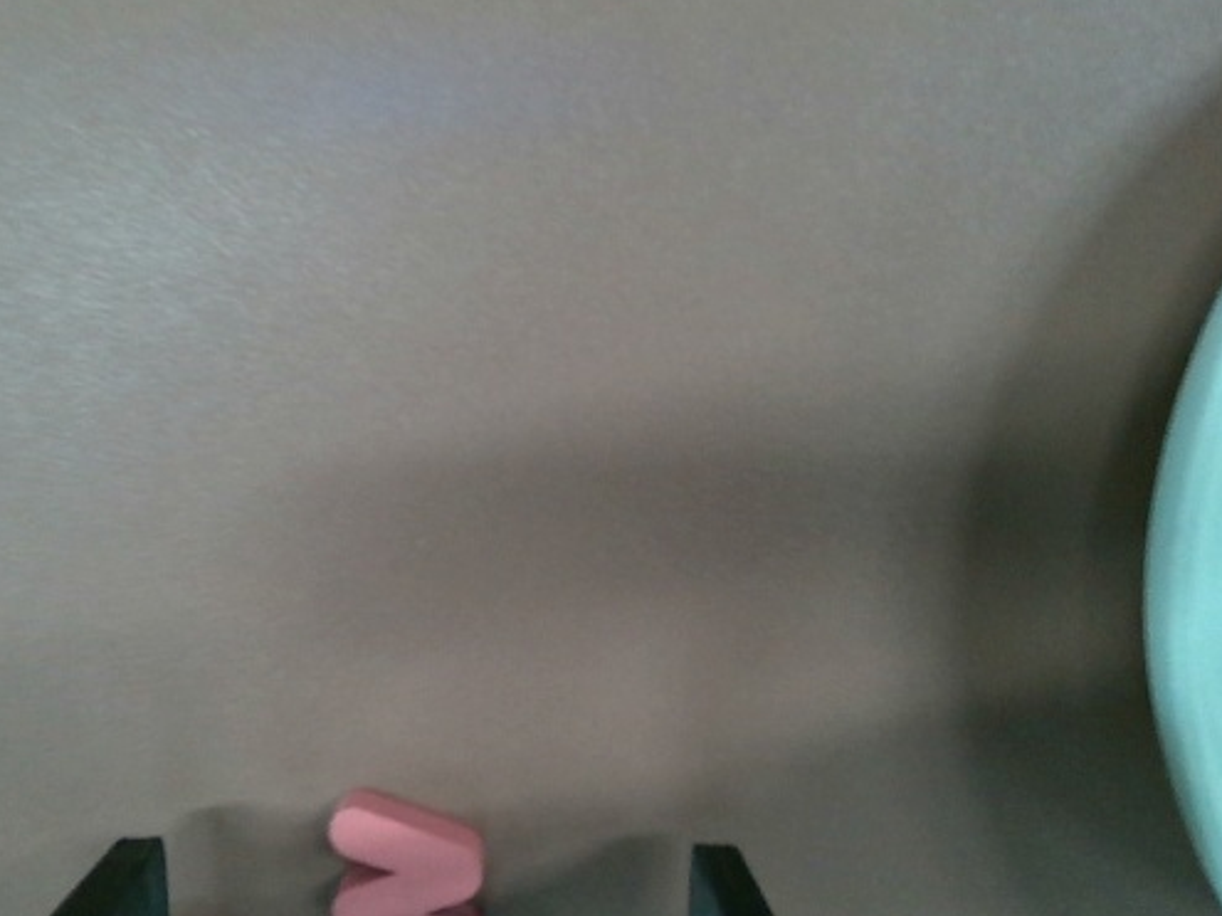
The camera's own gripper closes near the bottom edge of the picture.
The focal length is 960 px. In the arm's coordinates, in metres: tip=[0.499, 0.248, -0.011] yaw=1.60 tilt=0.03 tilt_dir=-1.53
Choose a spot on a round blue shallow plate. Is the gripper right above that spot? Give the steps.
Round blue shallow plate: pixel (1215, 546)
Going straight down, the gripper lands at: (437, 872)
Offset right in the picture ≈ 0.112 m
Offset up in the picture ≈ 0.059 m
Picture right, in the arm's axes = (cos(yaw), sin(yaw)) = (cos(1.60), sin(1.60)) = (-0.029, 1.000)
Picture up, in the arm's axes = (-sin(yaw), cos(yaw)) = (-1.000, -0.029)
Move = offset right × picture right + offset up × picture up = 0.112 × (-0.029, 1.000) + 0.059 × (-1.000, -0.029) = (-0.062, 0.110) m
New position = tip + move = (0.499, 0.248) + (-0.062, 0.110) = (0.437, 0.358) m
Length of the move = √((-0.062)² + 0.110²) = 0.126 m
Lined up (within 0.02 m)? 0.126 ≥ 0.02, so no
